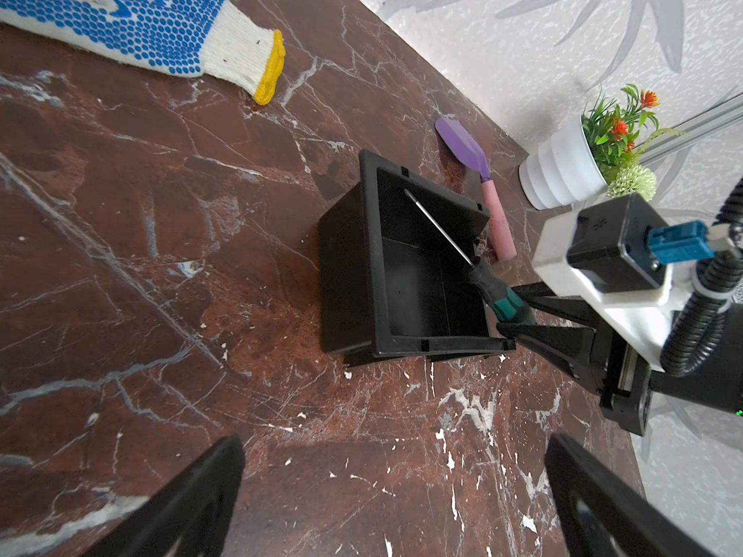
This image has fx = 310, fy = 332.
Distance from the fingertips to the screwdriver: 18.1 cm.
